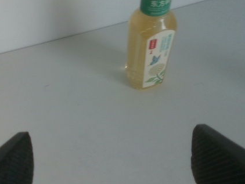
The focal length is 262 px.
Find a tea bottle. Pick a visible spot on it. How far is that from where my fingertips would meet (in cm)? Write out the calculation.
Where the fingertips would meet: at (117, 144), depth ~ 11.9 cm
Tea bottle: at (151, 36), depth ~ 34.9 cm
Forward = object depth - fingertip depth = 34.9 - 11.9 = 23.0 cm
Right of the fingertips ~ 5.2 cm
Down from the fingertips ~ -8.8 cm
Straight-line distance = sqrt(forward**2 + right**2 + down**2) = sqrt(23.0**2 + 5.2**2 + (-8.8)**2) = 25.2 cm
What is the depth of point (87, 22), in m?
0.545
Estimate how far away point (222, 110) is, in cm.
41.8
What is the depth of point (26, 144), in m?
0.107
